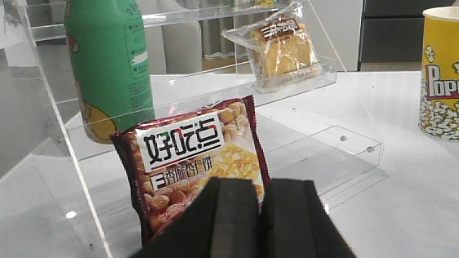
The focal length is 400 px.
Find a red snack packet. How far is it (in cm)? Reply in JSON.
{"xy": [171, 155], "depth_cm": 34.9}
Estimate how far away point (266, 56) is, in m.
0.476
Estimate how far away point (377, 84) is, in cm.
83.6
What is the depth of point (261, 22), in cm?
49.2
